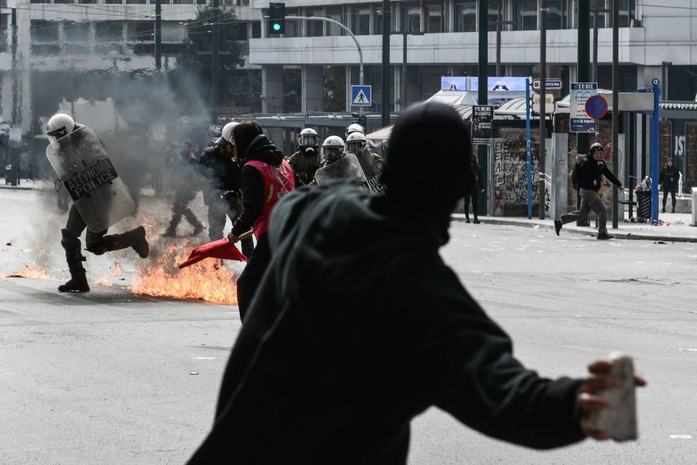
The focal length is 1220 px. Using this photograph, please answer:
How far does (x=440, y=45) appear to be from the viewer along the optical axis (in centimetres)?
6881

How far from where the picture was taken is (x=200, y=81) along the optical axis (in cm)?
2288

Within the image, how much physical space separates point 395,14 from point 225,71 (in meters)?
11.5

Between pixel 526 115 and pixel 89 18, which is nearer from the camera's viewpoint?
pixel 89 18

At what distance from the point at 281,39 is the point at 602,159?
55.3 metres

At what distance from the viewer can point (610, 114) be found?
27.4 metres

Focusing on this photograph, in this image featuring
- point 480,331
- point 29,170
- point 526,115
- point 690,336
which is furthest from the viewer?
point 29,170

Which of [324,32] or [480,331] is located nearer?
[480,331]

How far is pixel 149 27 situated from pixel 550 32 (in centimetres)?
2132

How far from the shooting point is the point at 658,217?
29.5m

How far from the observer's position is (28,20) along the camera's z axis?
2089cm

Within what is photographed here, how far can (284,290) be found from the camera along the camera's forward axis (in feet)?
7.09

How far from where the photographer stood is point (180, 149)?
1458 cm

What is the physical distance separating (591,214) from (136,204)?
16.9 metres

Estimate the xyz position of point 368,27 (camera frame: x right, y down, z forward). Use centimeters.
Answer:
(120, -1229, 7319)

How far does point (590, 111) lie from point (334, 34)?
5087 centimetres

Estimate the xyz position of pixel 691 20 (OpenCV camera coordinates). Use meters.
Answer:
(15.93, -9.83, 56.78)

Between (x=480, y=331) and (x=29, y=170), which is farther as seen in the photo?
(x=29, y=170)

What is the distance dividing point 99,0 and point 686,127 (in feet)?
103

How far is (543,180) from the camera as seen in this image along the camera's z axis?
1108 inches

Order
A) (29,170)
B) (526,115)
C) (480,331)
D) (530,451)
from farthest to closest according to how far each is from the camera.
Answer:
(29,170) → (526,115) → (530,451) → (480,331)

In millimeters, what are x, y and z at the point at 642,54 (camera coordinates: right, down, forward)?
(13871, -8394, 57656)

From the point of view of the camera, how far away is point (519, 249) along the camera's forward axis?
19.8m
